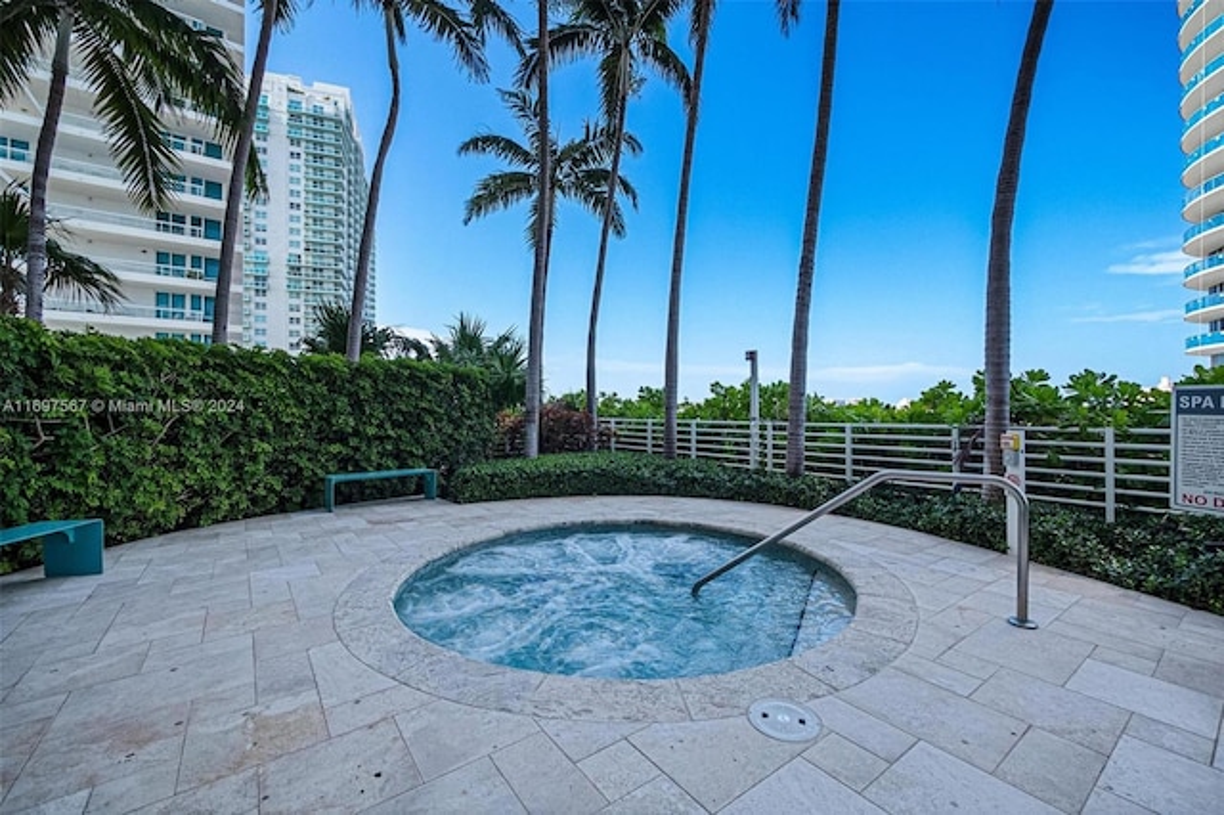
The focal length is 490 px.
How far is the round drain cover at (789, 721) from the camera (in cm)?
220.9
